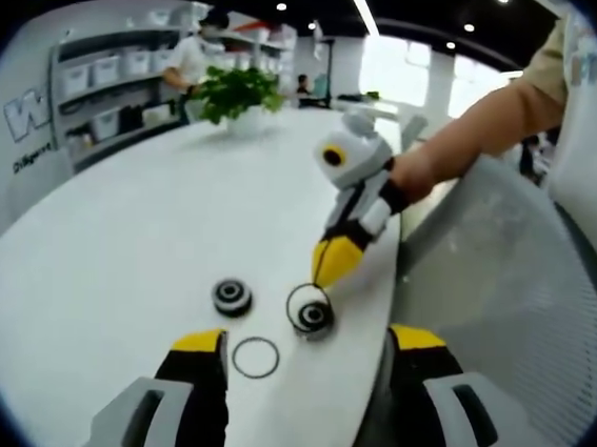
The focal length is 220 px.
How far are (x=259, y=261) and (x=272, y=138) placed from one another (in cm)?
64.5

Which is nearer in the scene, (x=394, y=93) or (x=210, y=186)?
(x=210, y=186)

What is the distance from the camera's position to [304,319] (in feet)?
0.648

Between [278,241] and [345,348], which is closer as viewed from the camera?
[345,348]

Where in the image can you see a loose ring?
[234, 358]

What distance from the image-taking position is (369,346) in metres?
0.191

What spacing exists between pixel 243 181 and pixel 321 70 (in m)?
4.530

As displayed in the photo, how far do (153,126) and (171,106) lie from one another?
2.009ft

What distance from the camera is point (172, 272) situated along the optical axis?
0.256 metres

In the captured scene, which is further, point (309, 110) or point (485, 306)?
point (309, 110)

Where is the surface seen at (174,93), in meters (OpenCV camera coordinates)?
(-1.586, -1.668, 2.178)

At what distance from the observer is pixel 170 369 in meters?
0.064

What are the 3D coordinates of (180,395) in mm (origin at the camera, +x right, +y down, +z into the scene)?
(-39, 55, 49)

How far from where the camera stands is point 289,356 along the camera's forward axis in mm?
183

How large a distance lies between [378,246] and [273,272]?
6.29 inches

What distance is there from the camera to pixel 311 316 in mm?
200

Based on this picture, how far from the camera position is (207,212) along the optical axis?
0.373m

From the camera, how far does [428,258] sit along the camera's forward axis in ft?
0.906
